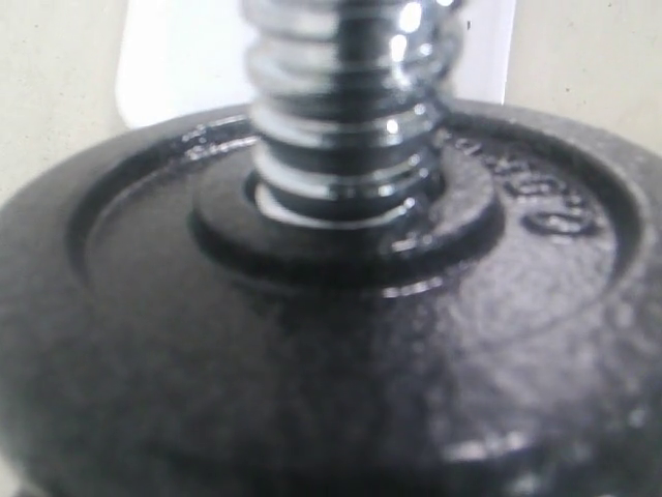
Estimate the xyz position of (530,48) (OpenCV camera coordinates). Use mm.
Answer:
(102, -90, 261)

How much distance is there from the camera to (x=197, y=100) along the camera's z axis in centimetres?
28.6

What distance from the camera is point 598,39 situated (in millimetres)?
255

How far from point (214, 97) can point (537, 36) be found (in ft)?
0.568

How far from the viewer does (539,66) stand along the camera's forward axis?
0.259 metres

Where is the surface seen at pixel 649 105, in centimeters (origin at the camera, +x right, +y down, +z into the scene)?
(15.5, -5.8, 24.9)

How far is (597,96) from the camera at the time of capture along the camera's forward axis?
0.253 m

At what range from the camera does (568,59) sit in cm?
25.6

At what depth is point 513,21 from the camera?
26.4cm

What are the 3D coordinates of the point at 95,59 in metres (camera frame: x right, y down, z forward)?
(-0.138, -0.098, 0.303)

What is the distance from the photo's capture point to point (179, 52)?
0.294 m

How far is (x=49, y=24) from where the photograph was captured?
1.027 ft

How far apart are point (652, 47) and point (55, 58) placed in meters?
0.326

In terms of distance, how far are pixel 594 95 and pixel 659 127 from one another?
0.109 feet

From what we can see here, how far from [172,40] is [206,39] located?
0.068 ft

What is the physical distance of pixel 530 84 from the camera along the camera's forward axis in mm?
259

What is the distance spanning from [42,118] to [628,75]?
12.53 inches
